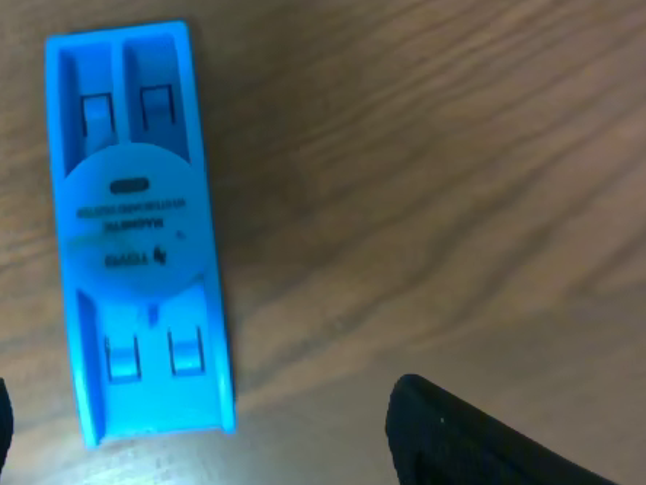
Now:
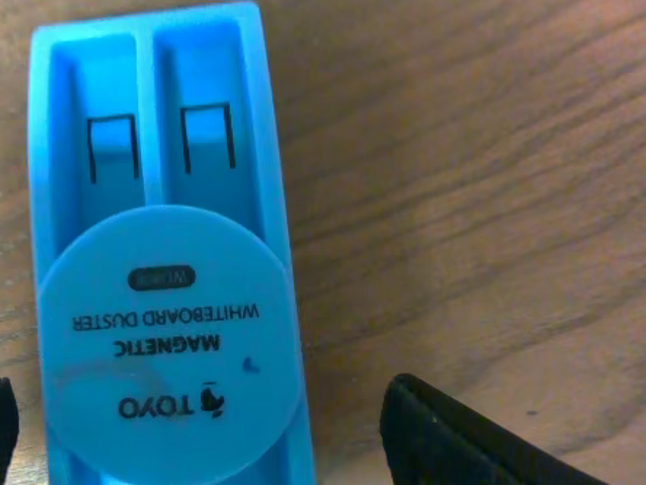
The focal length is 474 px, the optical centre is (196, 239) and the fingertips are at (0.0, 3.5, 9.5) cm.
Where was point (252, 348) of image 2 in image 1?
[182, 225]
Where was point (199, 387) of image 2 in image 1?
[152, 247]
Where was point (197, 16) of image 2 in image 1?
[149, 31]
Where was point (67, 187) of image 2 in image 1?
[70, 137]
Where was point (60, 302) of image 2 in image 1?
[69, 201]
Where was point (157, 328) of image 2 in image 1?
[127, 214]
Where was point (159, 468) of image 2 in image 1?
[130, 292]
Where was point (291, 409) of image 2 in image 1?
[204, 258]
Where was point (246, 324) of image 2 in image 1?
[178, 211]
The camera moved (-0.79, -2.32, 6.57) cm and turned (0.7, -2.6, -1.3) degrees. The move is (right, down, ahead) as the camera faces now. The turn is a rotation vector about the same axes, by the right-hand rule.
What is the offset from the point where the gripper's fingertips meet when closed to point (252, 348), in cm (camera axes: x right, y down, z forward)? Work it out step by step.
Same point in image 1: (182, 225)
Lens distortion: small
With the camera's turn undone = (182, 225) rotated by (-0.7, 2.6, 1.3) degrees = (204, 231)
Shift in y = 231 − 348 = -117 px
Pixels from centre = 231 − 239 = -8 px
Depth = (focal length × move down − pixels from centre × move ahead) / shift = (474 × (-2.32) − (-8) × 6.57) / (-117) = (-1099.68 − (-52.56)) / (-117) = -1047.12 / (-117) = 8.9 cm
Right of the camera = (x − centre x) × depth / focal length = (252 − 196) × 8.9 / 474 = 1.1 cm
Down from the camera = (y − centre y) × depth / focal length = (348 − 239) × 8.9 / 474 = 2.0 cm
From the fingertips = (right, down, depth) − fingertips = (1.1, 2.0, 8.9) − (0.0, 3.5, 9.5) = (1.1, -1.5, -0.6) cm
Between the fingers? maybe
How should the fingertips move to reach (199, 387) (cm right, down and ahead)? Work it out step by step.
Same point in image 1: (152, 247)
Lens distortion: small
With the camera's turn undone = (152, 247) rotated by (-0.7, 2.6, 1.3) degrees = (173, 252)
Shift in y = 252 − 387 = -135 px
Pixels from centre = 252 − 239 = 13 px
Depth = (focal length × move down − pixels from centre × move ahead) / shift = (474 × (-2.32) − 13 × 6.57) / (-135) = (-1099.68 − 85.41) / (-135) = -1185.09 / (-135) = 8.8 cm
Right of the camera = (x − centre x) × depth / focal length = (199 − 196) × 8.8 / 474 = 0.1 cm
Down from the camera = (y − centre y) × depth / focal length = (387 − 239) × 8.8 / 474 = 2.7 cm
From the fingertips = (right, down, depth) − fingertips = (0.1, 2.7, 8.8) − (0.0, 3.5, 9.5) = (0.1, -0.8, -0.7) cm
Between the fingers? yes
